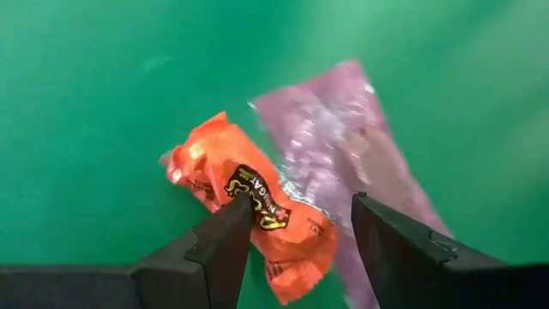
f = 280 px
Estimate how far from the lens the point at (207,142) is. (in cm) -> 10.6 cm
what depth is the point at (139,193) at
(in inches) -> 4.6 in
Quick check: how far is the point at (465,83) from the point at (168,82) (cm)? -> 17.9 cm
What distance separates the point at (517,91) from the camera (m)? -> 0.187 m
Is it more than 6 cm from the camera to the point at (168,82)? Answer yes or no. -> Yes
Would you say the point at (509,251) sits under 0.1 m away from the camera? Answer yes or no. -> No
